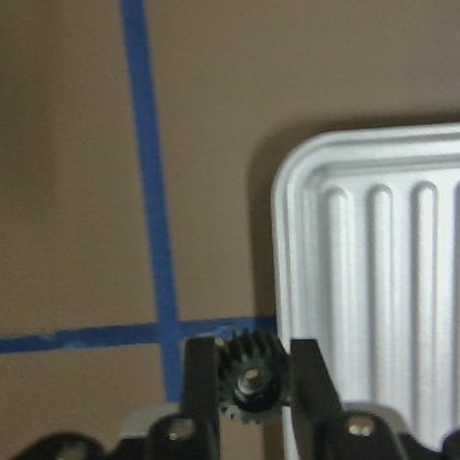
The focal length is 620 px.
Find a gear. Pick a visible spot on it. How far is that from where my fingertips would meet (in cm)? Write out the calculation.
Where the fingertips would meet: at (252, 377), depth ≈ 16.0 cm
Gear: at (252, 359), depth ≈ 15.7 cm
Ahead = object depth − fingertip depth = 15.7 − 16.0 = -0.3 cm
Right of the fingertips ≈ 0.0 cm
Down from the fingertips ≈ -0.6 cm
Total distance = √(ahead² + right² + down²) = √((-0.3)² + 0.0² + (-0.6)²) = 0.7 cm
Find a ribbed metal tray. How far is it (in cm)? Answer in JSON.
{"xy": [452, 267], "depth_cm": 29.9}
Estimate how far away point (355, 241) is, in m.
0.29
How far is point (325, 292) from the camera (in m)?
0.30
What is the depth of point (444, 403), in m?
0.31
